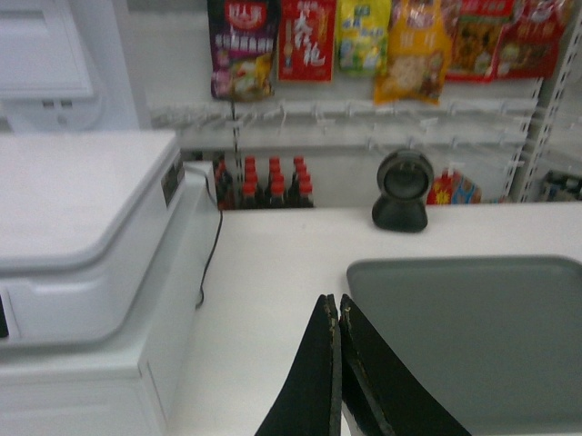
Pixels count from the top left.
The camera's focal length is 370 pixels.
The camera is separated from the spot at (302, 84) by 99 cm.
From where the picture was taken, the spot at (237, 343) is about 42 cm away.
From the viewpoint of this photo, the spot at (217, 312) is 46 cm away.
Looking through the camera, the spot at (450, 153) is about 112 cm away.
